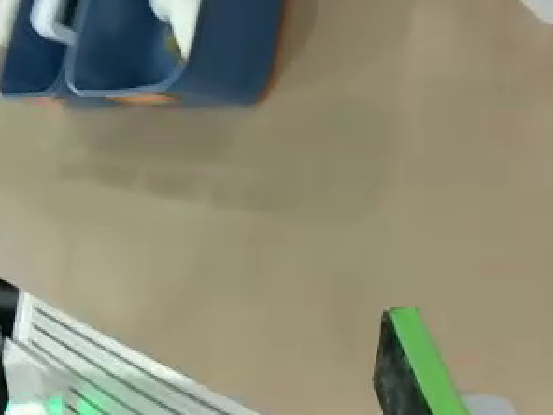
Tell me the distance from the viewpoint to the spot at pixel 161,343. [inches]
Answer:
24.3 in
The spot at pixel 161,343 and the spot at pixel 469,17: distance in inches?
Answer:
15.4 in
Please report how much more distance separates the camera from the spot at pixel 191,85 than from the spot at pixel 531,372. [inches]
Answer:
5.5 in
Along the viewing direction, how far away is the spot at pixel 70,296 in inches?
Answer:
29.4 in
